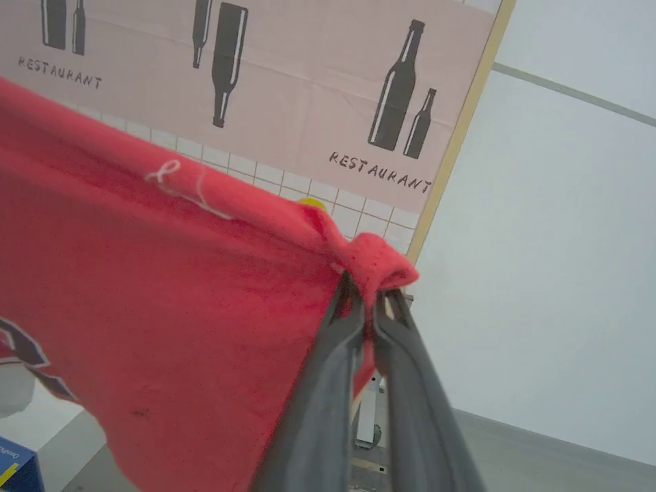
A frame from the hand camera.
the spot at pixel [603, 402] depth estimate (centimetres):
79.9
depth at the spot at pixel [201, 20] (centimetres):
53.2
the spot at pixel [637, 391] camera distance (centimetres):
77.1
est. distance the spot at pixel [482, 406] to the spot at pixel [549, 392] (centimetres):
17.3
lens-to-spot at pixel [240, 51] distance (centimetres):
53.7
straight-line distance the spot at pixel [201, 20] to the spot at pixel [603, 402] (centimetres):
120.8
